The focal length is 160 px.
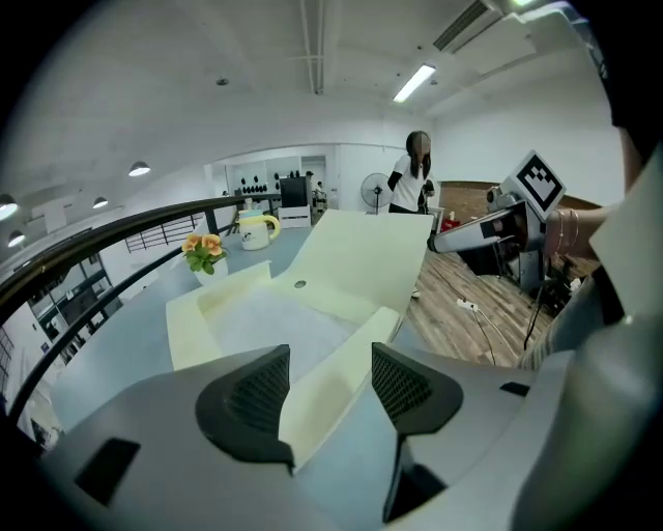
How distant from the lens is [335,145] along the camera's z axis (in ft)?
10.17

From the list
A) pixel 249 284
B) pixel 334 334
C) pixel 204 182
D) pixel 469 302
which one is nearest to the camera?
pixel 334 334

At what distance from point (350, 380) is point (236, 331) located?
0.21 m

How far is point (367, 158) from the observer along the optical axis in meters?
3.19

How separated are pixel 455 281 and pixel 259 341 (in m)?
2.29

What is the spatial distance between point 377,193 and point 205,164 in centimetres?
449.9

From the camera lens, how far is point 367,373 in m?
0.13

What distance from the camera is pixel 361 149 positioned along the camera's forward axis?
3107mm

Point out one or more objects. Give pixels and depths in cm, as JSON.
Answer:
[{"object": "standing fan", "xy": [374, 193], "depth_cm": 343.1}, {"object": "screen", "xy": [292, 191], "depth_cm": 203.3}]

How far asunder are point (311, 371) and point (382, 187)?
400.4 cm

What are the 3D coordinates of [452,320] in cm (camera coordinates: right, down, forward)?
(108.3, 48.1, 115.5)

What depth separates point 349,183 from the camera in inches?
135.85

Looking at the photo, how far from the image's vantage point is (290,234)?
2.766 ft

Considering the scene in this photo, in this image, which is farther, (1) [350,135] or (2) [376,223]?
(1) [350,135]

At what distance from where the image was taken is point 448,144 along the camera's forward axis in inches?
102.64

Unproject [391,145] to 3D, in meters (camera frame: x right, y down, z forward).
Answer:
(1.417, -2.888, 3.020)

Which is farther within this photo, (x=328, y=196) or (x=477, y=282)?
(x=328, y=196)

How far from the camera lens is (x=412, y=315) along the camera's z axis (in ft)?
4.15
